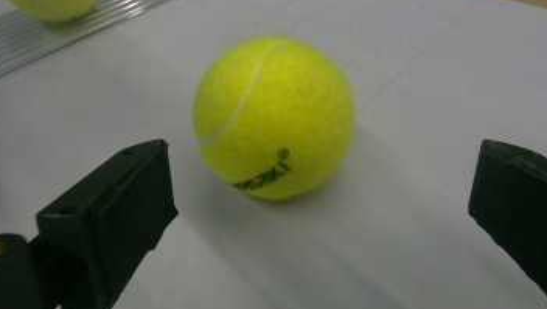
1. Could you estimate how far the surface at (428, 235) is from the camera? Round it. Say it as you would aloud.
Fourteen centimetres.
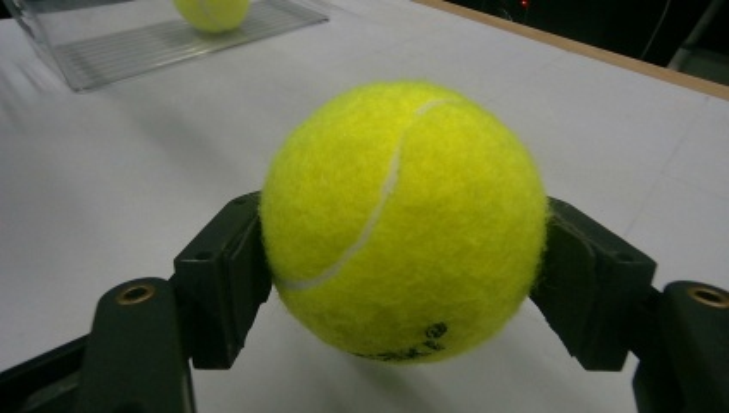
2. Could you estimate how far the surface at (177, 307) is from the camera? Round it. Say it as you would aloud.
Six centimetres.
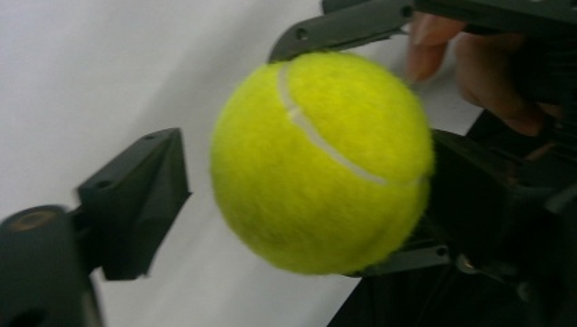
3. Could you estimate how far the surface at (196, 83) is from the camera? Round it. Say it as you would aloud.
Sixteen centimetres.
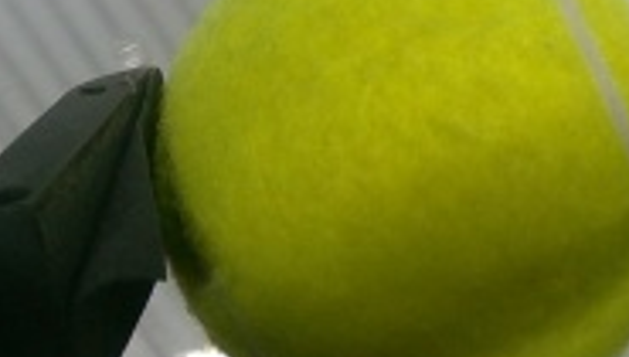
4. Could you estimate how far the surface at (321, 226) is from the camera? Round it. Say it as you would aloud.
Eight centimetres.
